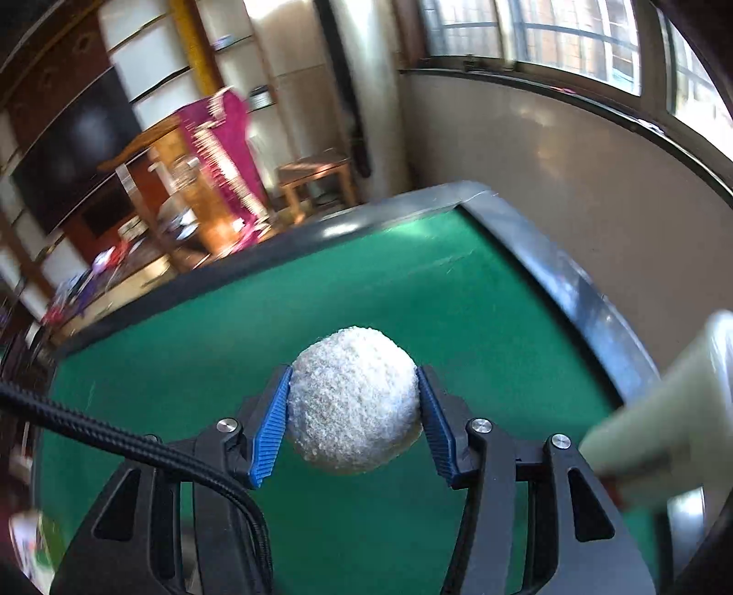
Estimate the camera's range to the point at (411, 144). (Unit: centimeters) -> 146.2 cm
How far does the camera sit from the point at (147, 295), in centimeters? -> 39.9 cm
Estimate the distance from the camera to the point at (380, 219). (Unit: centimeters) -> 36.5 cm
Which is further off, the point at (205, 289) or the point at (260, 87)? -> The point at (260, 87)
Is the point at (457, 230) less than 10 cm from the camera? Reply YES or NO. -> NO
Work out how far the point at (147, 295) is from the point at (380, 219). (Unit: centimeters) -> 40.6 cm
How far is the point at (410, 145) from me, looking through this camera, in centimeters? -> 147.1 cm
